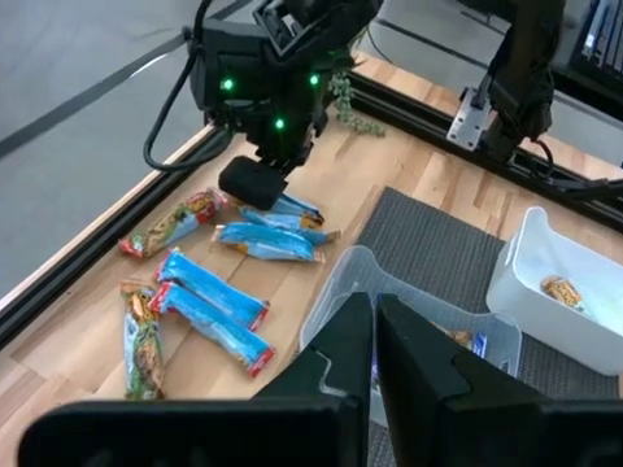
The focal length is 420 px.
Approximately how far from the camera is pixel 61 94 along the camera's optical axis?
1.85m

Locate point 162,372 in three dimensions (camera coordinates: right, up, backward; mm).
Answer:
(-138, -130, -397)

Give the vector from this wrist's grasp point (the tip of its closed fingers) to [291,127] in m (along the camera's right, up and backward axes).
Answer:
(-0.036, 0.127, -0.321)

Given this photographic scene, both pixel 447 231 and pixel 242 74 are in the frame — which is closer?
pixel 242 74

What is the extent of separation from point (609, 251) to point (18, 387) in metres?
0.75

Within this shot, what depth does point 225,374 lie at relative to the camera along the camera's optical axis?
0.42 meters

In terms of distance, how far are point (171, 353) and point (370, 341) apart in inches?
15.18

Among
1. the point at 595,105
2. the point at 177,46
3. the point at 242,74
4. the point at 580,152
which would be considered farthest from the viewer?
the point at 177,46

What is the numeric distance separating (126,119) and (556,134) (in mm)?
2069

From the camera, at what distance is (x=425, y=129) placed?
2.254 ft

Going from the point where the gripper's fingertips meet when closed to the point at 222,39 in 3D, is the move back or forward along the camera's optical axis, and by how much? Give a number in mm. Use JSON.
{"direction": "forward", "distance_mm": 246}

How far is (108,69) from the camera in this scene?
78.76 inches

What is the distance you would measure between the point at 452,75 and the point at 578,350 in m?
2.38

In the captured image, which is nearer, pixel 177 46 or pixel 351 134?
pixel 351 134

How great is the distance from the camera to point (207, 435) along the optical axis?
1.39 inches

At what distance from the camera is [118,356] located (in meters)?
0.41

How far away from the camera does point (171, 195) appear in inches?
21.19

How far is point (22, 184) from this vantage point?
1.54m

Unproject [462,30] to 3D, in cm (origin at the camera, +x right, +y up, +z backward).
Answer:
(107.2, 143.7, -291.2)

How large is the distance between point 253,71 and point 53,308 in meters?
0.30

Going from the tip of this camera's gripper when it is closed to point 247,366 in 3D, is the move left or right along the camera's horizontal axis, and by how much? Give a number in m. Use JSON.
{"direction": "left", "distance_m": 0.078}

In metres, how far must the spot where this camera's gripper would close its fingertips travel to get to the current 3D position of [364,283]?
0.36

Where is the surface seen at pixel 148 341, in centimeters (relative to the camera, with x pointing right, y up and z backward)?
(-15.2, -10.2, -40.1)

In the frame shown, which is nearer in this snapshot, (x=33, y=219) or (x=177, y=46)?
(x=33, y=219)

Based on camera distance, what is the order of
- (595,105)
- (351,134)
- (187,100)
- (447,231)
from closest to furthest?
(447,231) < (351,134) < (595,105) < (187,100)

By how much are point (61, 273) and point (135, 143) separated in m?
1.43

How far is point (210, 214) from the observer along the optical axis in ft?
1.70
